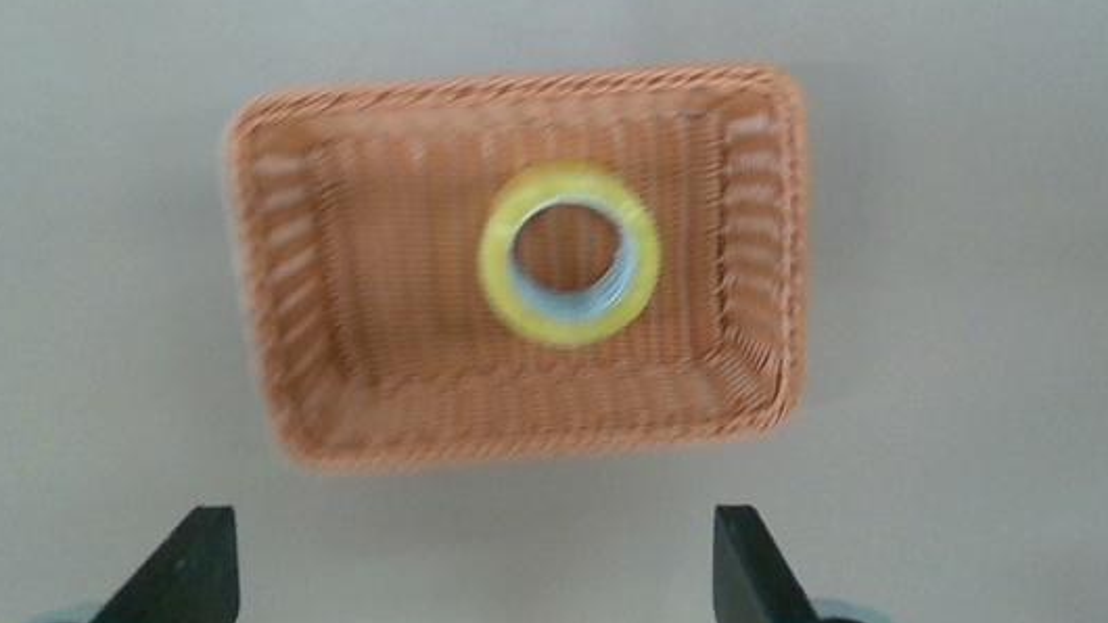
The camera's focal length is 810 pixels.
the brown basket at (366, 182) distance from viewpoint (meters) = 0.533
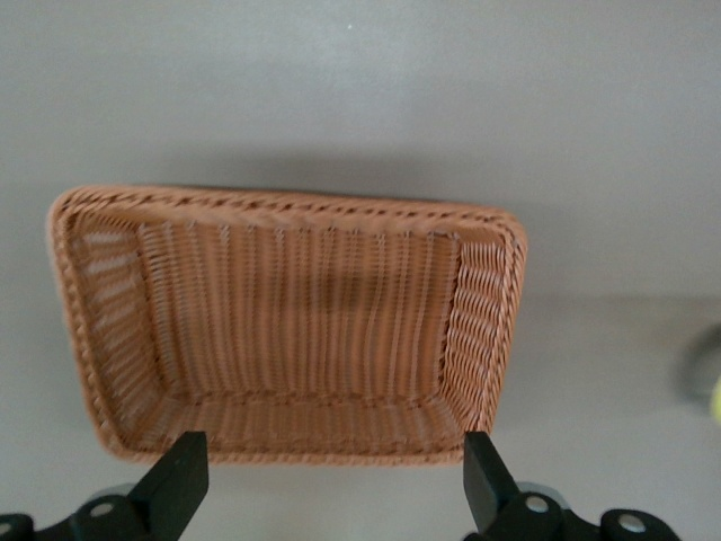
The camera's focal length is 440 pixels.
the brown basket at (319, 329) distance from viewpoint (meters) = 0.405
